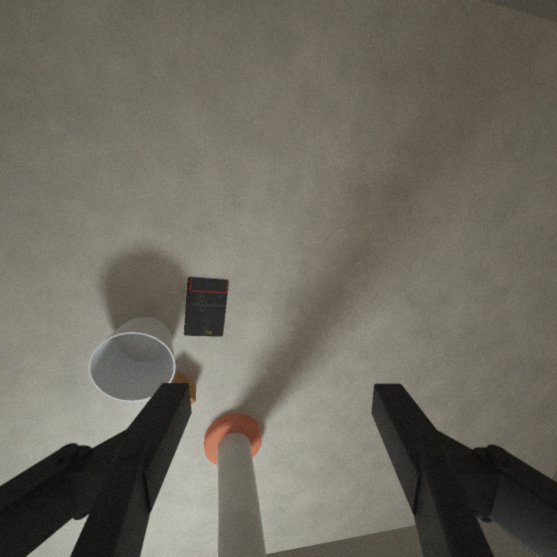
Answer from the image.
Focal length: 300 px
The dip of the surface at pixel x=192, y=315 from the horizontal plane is 0°.
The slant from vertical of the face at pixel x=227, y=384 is 90°.
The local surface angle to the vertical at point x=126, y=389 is 10°.
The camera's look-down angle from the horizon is 68°.
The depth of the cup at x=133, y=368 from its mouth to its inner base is 6.4 cm.
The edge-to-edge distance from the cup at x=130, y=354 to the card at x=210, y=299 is 1.6 cm.
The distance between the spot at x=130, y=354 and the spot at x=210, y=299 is 13.0 cm.
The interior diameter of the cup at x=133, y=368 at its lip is 8.8 cm.
